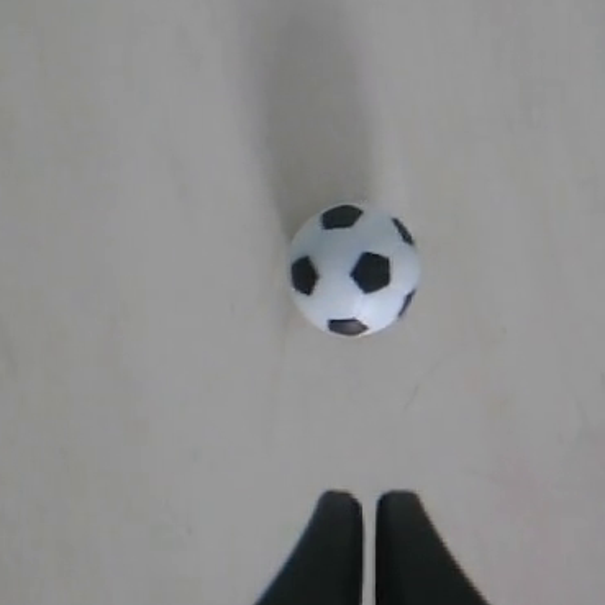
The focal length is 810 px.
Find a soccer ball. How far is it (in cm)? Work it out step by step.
Pixel: (354, 256)
Opposite edges: (355, 205), (355, 336)
Size in pixels = 336 - 205 = 131 px
Real size ≈ 3.3 cm
Depth = focal length * real size / size in pixels = 810 * 3.3 / 131 = 20.4 cm
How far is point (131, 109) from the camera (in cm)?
21.4
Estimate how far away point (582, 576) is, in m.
0.255
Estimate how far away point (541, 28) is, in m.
0.247
